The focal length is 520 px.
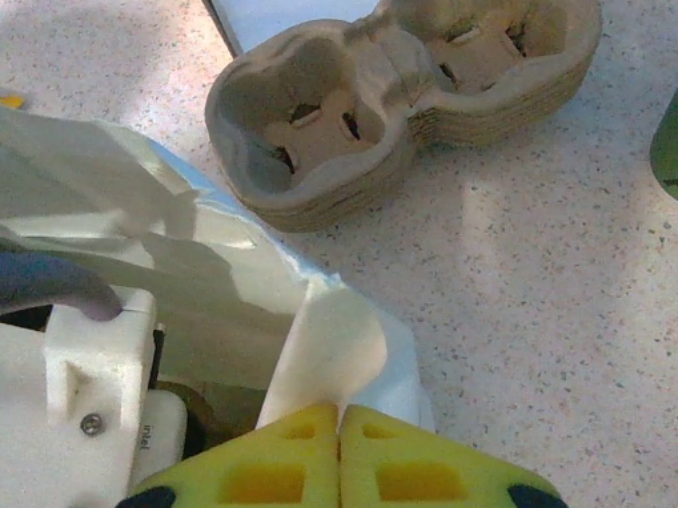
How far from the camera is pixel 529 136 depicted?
1.087 ft

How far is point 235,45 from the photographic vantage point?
33.6 cm

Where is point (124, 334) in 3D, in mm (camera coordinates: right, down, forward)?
(-46, 17, 112)

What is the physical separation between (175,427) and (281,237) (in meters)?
0.228

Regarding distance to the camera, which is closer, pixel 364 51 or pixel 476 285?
pixel 364 51

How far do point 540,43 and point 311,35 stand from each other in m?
0.130

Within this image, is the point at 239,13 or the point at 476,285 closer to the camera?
the point at 476,285

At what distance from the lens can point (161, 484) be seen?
6.5cm

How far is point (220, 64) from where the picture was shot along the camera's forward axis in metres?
0.400

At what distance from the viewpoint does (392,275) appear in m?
0.326

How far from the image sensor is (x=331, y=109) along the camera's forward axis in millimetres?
322

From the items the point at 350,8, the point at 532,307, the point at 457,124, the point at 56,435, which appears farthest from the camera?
the point at 350,8

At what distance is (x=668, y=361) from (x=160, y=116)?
0.374 meters

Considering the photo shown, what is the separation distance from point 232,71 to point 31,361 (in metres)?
0.221

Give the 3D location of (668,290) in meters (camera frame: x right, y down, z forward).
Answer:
(0.182, 0.020, 0.290)

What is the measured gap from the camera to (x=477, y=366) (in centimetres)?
30.1

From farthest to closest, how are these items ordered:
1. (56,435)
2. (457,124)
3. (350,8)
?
1. (350,8)
2. (457,124)
3. (56,435)

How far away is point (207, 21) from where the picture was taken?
0.415m

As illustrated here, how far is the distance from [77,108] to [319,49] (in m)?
0.237

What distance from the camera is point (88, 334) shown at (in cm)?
11.0

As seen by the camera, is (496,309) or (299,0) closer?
(496,309)

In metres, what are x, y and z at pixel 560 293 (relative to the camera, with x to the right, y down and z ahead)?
(0.127, 0.022, 0.302)

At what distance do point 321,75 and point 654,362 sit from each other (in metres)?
0.247
